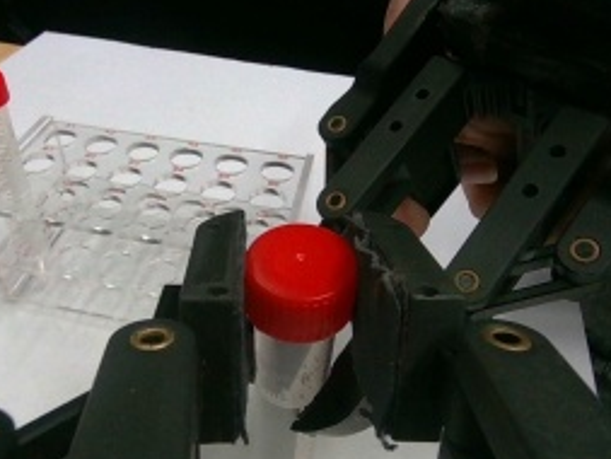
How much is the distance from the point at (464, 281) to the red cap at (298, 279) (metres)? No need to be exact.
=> Approx. 0.04 m.
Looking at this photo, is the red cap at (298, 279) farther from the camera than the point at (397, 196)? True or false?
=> False.
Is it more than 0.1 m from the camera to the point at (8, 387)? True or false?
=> True.
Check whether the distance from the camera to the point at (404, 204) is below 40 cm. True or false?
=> True.
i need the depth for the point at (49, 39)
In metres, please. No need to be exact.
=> Approx. 0.52 m.
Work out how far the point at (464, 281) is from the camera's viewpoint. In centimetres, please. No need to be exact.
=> Approx. 11 cm.
